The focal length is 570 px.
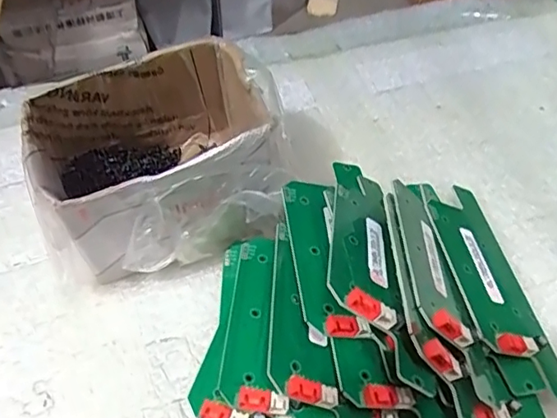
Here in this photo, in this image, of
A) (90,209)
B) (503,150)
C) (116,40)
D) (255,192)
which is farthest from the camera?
(116,40)

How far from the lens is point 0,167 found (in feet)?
1.242

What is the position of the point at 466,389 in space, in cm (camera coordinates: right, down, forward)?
(8.0, 7.7, 24.2)

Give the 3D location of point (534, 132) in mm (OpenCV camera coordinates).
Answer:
(180, -54, 398)

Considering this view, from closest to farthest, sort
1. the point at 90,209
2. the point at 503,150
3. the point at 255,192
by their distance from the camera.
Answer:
the point at 90,209 < the point at 255,192 < the point at 503,150

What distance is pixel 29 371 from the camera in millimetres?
296

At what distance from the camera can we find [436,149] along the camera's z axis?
1.275ft

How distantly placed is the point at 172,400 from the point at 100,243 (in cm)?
8.9

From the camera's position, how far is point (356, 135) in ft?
1.319

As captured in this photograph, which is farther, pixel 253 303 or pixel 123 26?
pixel 123 26

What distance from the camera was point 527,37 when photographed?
0.471 meters

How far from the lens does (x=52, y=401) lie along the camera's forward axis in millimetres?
286

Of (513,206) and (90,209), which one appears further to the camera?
(513,206)

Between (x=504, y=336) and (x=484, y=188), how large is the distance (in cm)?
12.6

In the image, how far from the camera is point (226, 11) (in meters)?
1.648

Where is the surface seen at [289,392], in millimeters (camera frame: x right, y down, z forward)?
(5, 76, 235)

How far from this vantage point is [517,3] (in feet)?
1.656

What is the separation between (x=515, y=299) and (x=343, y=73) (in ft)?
0.704

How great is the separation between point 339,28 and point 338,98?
0.099 m

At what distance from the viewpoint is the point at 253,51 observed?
17.99 inches

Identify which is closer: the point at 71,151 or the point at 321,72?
the point at 71,151

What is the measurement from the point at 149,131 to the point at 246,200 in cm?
9.7

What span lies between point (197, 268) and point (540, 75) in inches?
11.99
